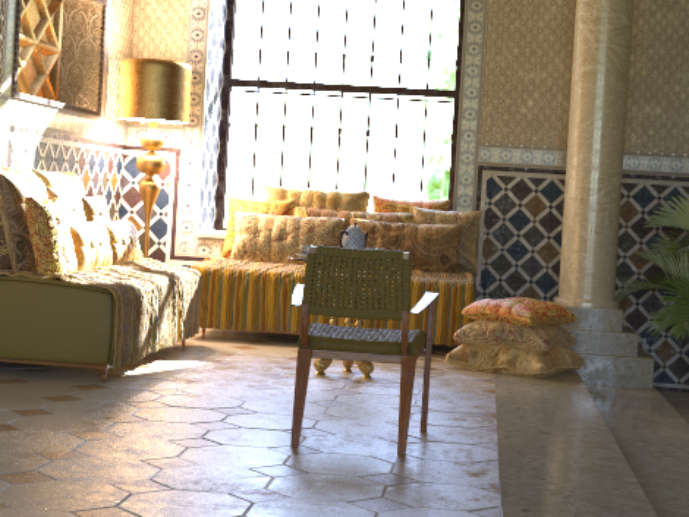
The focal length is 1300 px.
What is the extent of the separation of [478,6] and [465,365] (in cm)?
429

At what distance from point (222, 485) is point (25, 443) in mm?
1441

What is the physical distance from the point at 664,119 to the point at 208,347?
546 cm

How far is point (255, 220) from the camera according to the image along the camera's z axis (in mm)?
13619

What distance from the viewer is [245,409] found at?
906cm

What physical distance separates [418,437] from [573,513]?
6.41ft

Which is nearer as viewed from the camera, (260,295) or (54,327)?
(54,327)

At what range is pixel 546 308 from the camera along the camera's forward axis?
39.0ft

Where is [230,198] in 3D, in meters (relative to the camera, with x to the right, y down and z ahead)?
(-1.22, -0.65, 13.98)

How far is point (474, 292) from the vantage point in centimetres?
1292

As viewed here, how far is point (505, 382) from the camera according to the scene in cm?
1111

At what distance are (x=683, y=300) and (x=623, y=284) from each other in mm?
1459

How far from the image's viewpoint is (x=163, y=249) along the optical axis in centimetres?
1447

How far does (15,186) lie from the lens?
10.1 meters

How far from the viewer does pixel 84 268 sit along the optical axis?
10.7 m

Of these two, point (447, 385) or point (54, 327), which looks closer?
point (54, 327)

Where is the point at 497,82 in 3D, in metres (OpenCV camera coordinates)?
(1.66, -1.91, 14.00)

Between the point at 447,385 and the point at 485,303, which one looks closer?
the point at 447,385

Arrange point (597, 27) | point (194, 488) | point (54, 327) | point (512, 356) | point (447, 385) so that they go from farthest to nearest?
point (597, 27) → point (512, 356) → point (447, 385) → point (54, 327) → point (194, 488)

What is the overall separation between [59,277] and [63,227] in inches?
20.9

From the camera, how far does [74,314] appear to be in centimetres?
982

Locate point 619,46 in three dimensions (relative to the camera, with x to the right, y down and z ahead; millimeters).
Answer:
(2776, -2147, 12972)

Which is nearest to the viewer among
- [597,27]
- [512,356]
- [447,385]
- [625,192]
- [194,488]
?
[194,488]
